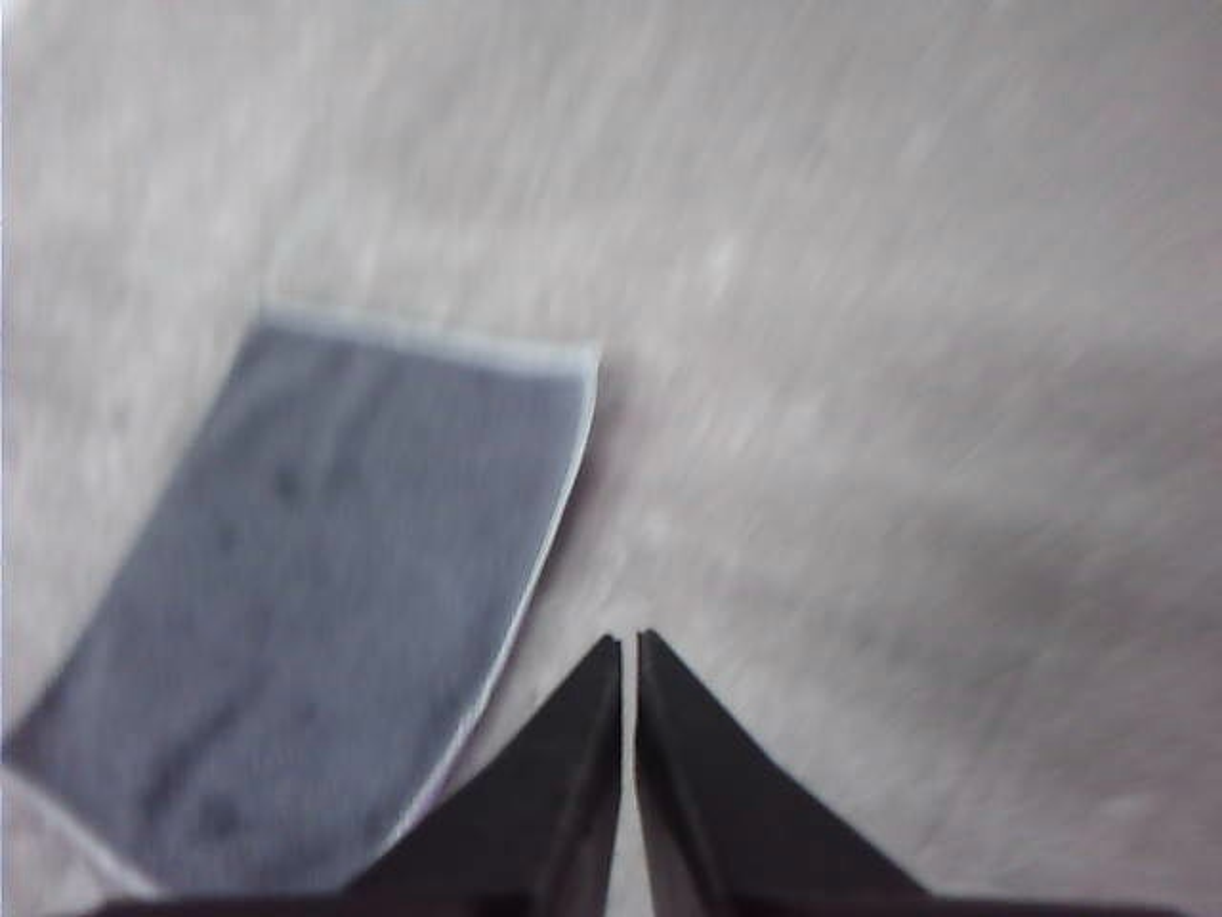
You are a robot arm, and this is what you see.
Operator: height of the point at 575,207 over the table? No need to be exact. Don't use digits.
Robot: zero millimetres
